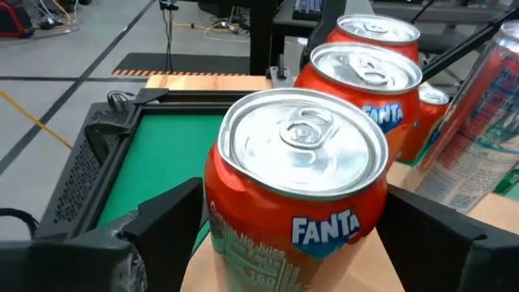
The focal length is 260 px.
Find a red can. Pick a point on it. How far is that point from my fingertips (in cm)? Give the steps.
Where the fingertips would meet: pixel (286, 194), depth ~ 11.0 cm
Red can: pixel (359, 72), depth ~ 12.2 cm
Ahead = object depth - fingertip depth = 12.2 - 11.0 = 1.2 cm
Right of the fingertips ~ 3.6 cm
Down from the fingertips ~ -5.5 cm
Total distance = sqrt(ahead**2 + right**2 + down**2) = sqrt(1.2**2 + 3.6**2 + (-5.5)**2) = 6.7 cm
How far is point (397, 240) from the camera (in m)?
0.087
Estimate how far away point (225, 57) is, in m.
2.732
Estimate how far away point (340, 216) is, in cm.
7.2
